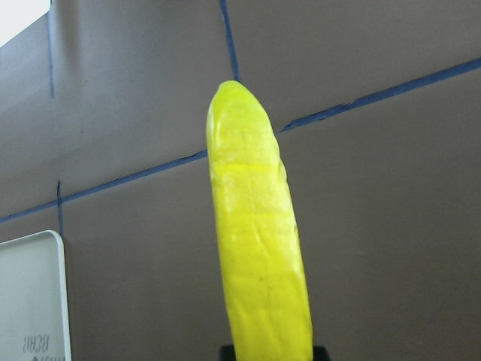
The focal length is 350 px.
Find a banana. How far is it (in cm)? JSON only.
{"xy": [266, 297], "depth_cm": 12.8}
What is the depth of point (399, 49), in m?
0.352
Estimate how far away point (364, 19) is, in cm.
37.1
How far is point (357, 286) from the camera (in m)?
0.356
